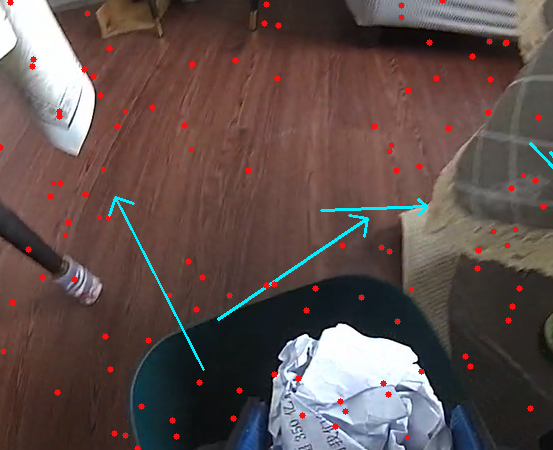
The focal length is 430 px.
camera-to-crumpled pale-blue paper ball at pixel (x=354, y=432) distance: 98 millimeters
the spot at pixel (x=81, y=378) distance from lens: 560 millimeters
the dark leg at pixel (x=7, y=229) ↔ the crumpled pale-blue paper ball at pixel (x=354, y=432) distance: 513 millimeters
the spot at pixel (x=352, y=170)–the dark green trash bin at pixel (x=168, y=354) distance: 570 millimeters
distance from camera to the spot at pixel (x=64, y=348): 593 millimeters
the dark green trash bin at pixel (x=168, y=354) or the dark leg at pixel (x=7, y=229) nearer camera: The dark green trash bin
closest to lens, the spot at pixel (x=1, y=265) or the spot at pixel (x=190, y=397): The spot at pixel (x=190, y=397)
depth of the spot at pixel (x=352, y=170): 787 millimeters
